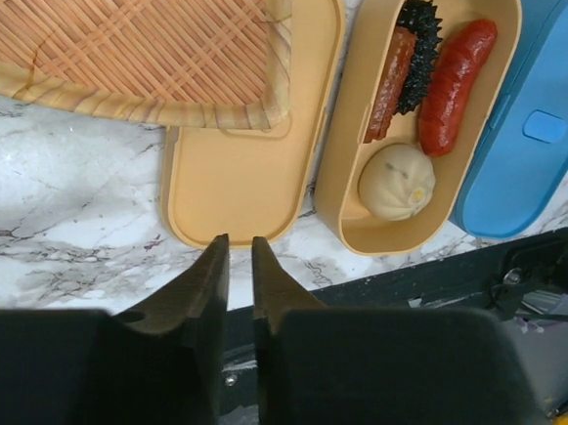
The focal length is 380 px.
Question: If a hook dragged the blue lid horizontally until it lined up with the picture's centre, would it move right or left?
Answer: left

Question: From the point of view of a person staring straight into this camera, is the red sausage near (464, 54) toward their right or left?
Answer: left

